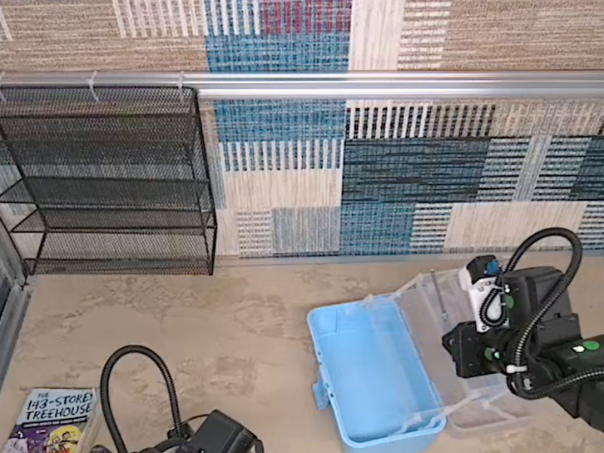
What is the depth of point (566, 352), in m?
0.62
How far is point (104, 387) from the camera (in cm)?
73.1
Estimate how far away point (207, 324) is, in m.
1.15
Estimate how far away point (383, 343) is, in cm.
108.9
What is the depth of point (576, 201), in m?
1.18
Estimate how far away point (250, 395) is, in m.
1.04
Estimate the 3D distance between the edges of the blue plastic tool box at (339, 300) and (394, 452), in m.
0.28
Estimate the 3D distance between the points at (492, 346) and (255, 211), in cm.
59.2
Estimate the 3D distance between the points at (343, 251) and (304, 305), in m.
0.17
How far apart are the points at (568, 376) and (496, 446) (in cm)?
39.7
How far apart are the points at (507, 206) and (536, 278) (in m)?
0.58
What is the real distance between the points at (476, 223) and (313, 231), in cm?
31.8
